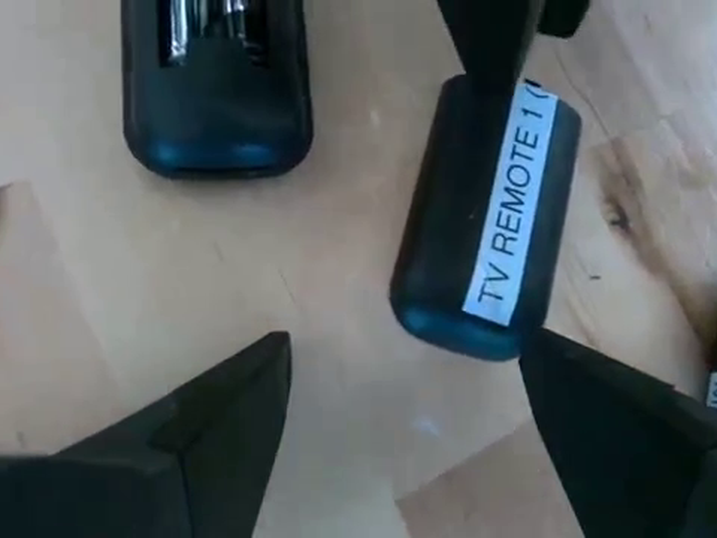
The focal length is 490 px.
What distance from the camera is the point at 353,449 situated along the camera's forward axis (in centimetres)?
11.2

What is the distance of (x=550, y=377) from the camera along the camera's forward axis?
0.303ft

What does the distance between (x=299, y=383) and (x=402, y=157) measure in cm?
6.3

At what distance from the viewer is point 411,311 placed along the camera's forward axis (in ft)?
0.377

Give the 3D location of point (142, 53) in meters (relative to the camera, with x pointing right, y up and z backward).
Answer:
(-0.047, 0.047, -0.107)

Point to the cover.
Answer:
(490, 218)

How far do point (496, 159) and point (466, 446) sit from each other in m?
0.070

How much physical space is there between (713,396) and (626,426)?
0.078 m

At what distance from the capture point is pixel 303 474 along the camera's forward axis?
109 millimetres

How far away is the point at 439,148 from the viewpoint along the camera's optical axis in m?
0.124

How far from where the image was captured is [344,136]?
12.6cm

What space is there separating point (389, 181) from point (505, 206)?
0.030 meters

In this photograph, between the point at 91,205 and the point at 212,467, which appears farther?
the point at 91,205

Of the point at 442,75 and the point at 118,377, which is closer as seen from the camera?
the point at 118,377

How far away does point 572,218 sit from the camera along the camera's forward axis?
0.134 metres

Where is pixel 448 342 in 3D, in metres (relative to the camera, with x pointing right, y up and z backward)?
(0.022, -0.018, -0.115)

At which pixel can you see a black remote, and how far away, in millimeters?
(214,91), 105 millimeters

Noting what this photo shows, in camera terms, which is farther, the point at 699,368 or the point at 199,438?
the point at 699,368

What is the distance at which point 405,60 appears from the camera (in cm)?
13.3
